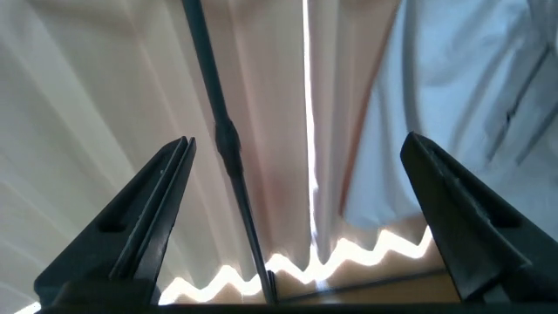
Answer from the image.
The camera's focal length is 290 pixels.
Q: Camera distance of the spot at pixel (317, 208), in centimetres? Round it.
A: 87 cm
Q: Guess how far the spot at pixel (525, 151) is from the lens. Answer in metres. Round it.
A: 0.47 m
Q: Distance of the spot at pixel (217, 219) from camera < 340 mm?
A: no
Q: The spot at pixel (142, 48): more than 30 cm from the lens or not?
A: yes
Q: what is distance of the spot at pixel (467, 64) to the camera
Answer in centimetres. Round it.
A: 44 cm
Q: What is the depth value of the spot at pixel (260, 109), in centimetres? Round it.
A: 61 cm
